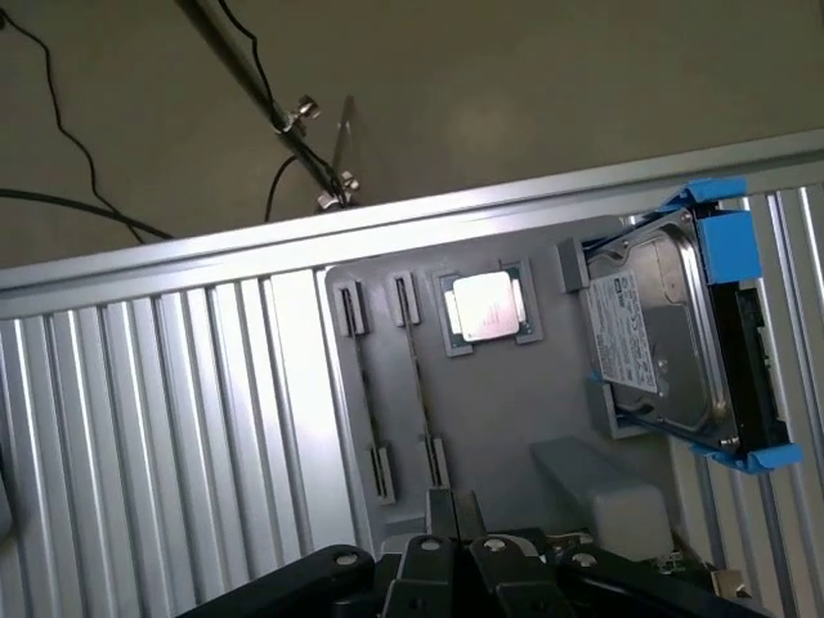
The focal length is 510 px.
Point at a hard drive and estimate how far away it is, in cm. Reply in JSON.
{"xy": [676, 348], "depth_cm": 21.5}
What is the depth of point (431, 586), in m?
0.09
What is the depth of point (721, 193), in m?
0.18
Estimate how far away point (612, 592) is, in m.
0.09
